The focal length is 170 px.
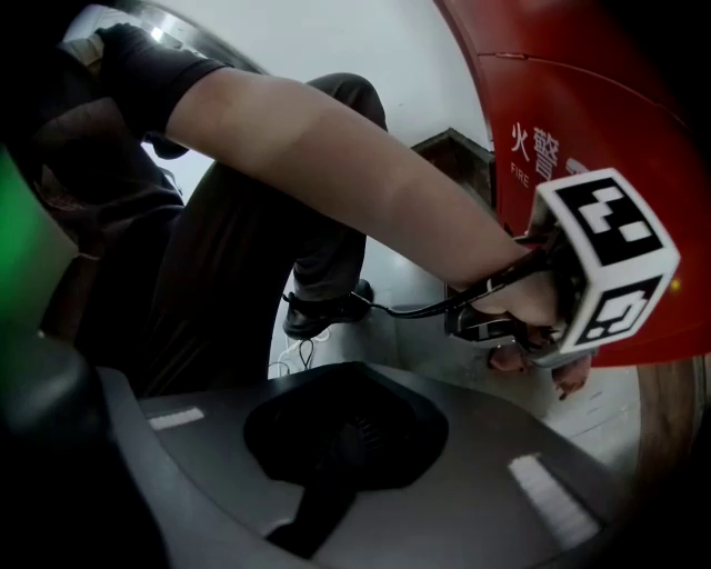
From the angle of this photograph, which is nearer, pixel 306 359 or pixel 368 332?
pixel 368 332

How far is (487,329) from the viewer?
118 mm

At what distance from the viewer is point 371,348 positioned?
394mm

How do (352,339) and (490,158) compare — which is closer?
(490,158)

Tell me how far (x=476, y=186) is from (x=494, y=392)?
1.609 feet

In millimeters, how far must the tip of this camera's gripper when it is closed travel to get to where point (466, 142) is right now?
511

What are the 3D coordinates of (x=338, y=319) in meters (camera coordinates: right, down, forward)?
(-0.040, 0.093, 0.412)

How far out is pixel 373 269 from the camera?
49.5 centimetres

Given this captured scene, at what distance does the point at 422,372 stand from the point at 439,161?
55.8 centimetres

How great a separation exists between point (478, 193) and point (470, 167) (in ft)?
0.260

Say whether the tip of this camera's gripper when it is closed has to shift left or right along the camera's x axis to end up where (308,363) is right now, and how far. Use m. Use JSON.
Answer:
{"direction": "left", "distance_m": 0.137}

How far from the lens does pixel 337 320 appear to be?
41.3 cm

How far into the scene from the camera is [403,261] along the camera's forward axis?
1.455 feet

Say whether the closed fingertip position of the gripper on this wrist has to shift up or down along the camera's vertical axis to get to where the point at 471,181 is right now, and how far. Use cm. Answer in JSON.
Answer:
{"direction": "up", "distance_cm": 34.0}

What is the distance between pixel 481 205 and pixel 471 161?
4.63 inches

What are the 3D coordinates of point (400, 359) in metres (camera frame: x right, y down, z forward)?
(0.102, 0.169, 0.342)

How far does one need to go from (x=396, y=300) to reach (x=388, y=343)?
0.354 feet

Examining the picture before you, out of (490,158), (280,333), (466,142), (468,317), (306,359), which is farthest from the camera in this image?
(280,333)

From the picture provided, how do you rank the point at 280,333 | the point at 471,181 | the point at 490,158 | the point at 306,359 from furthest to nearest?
the point at 280,333
the point at 306,359
the point at 471,181
the point at 490,158

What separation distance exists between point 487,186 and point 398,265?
0.299m

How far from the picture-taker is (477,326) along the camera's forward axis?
12.2cm

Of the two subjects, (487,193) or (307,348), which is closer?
(487,193)

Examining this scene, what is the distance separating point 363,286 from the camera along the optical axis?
1.484 ft

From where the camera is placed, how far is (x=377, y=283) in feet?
1.529

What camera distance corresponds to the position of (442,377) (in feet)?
0.911

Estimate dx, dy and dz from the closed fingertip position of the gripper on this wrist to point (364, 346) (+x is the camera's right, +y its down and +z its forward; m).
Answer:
(0.034, 0.108, 0.301)

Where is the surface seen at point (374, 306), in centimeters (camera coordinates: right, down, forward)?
(5.5, 6.2, 43.6)
